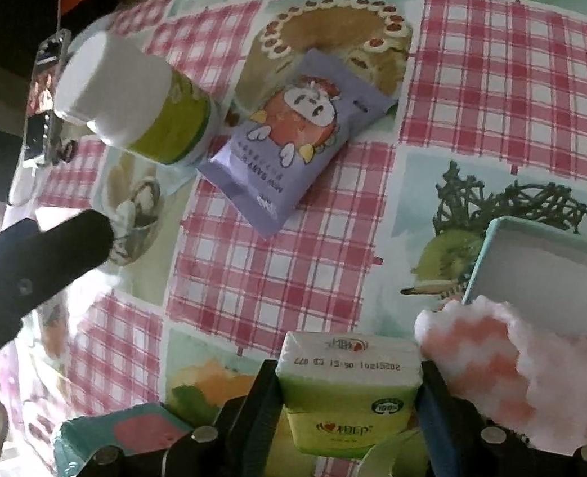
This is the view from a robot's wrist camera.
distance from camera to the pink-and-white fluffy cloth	8.3 cm
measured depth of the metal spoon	not in view
